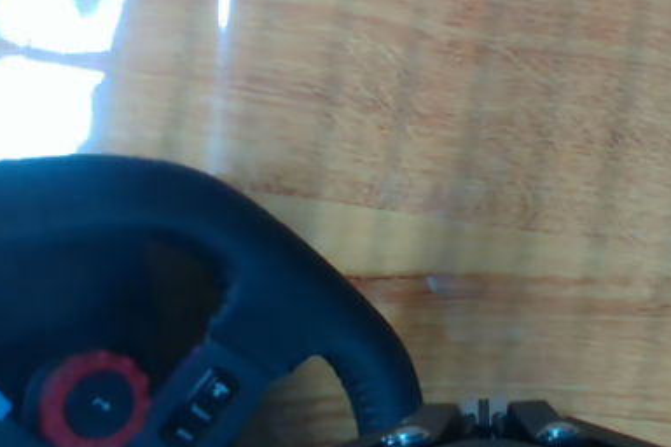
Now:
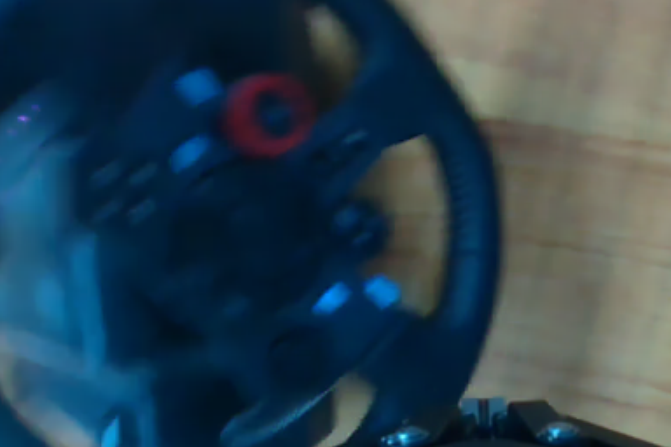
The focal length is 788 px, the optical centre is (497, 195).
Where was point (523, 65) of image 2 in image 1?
[446, 207]
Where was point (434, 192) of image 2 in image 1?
hidden
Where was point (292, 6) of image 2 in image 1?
[122, 259]
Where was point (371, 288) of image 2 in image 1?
out of view
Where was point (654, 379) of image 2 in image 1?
out of view
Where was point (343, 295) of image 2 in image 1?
out of view
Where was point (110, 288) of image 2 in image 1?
out of view
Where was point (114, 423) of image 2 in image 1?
out of view
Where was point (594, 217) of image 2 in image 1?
[548, 368]
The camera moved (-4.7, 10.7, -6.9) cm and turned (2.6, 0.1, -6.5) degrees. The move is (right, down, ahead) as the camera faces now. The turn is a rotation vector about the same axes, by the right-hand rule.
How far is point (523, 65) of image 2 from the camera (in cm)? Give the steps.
Same point in image 1: (446, 207)
Lens distortion: small
Corrected for the turn = (446, 207) rotated by (-2.6, -0.1, 6.5) degrees = (441, 237)
Parallax in y = 237 − 65 = 172 px
Pixels from centre = 237 − 195 = 42 px
Depth = (focal length × move down − pixels from centre × move ahead) / parallax = (788 × 10.7 − 42 × (-6.9)) / 172 = (8431.6 − (-289.8)) / 172 = 8721.4 / 172 = 50.7 cm
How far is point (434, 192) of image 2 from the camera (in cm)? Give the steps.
Same point in image 1: hidden, so can't triangulate
Estimated depth ≈ 50.6 cm
